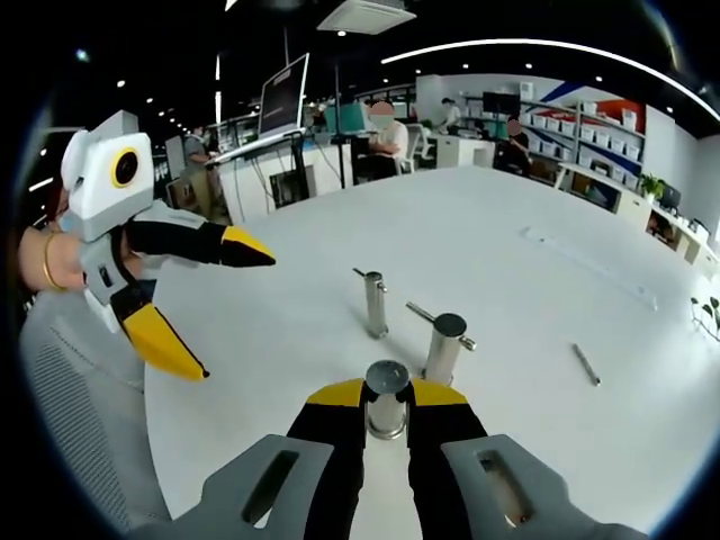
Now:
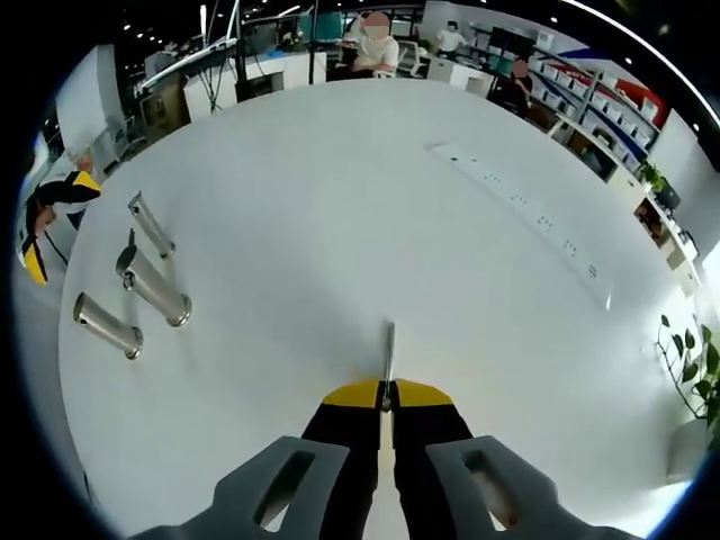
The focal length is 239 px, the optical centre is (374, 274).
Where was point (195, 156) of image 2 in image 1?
[324, 244]
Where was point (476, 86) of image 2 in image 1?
[481, 156]
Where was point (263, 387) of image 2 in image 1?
[536, 406]
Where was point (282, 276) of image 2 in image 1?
[508, 336]
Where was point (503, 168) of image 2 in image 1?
[566, 238]
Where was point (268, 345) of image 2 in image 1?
[526, 380]
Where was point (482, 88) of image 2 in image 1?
[486, 157]
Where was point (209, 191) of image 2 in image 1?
[384, 279]
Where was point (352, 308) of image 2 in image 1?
[554, 345]
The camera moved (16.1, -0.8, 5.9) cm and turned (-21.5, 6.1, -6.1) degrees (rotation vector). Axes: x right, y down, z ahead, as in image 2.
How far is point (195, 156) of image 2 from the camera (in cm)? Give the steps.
Match in image 1: (324, 244)
Lens distortion: too large to triangulate
Depth by eye: about 24.0 cm
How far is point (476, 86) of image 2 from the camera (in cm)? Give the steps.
Match in image 1: (481, 156)
Lens distortion: too large to triangulate
Depth by eye: about 248.0 cm
